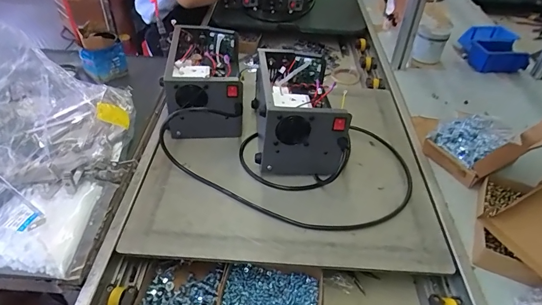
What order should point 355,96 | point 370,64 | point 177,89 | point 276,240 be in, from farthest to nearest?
point 370,64
point 355,96
point 177,89
point 276,240

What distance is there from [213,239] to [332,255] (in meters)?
0.216

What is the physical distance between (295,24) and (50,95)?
0.853 m

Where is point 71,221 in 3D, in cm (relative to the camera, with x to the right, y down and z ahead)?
(-35.6, 12.3, 66.0)

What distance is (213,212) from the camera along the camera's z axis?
72.0 cm

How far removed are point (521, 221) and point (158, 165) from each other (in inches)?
27.80

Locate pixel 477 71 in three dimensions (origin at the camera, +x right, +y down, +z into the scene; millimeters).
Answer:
(669, -263, 1198)

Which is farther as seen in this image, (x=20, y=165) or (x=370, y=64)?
(x=370, y=64)

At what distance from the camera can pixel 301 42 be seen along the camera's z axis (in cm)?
136.1

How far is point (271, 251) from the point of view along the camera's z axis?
0.661 metres

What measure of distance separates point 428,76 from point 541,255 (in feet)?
2.137

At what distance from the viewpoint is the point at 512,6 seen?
183.5 centimetres

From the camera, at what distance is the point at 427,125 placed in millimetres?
960

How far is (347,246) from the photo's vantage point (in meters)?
0.678

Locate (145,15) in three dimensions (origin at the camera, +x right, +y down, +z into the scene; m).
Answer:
(-0.455, -0.500, 1.348)

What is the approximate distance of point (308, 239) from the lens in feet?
2.248

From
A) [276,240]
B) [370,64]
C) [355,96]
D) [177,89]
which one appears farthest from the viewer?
[370,64]

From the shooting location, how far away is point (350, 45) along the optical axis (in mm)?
1342

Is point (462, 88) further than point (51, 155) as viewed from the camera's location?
Yes

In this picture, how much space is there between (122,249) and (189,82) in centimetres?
34.9

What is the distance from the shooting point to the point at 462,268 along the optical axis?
2.135 feet

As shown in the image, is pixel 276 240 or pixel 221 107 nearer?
pixel 276 240

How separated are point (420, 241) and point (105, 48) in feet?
2.843
